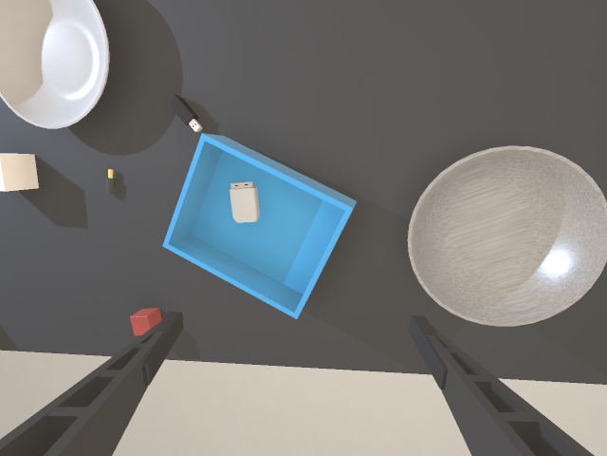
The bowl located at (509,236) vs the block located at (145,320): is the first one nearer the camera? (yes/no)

Yes.

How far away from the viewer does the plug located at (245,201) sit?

38.5 cm.

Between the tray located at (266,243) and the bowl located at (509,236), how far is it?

25.1 cm.

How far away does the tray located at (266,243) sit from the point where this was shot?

40.3 cm.

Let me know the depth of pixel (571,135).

31.9 cm.

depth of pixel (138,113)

40.9 cm.

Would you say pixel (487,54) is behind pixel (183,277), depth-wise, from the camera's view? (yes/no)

No.

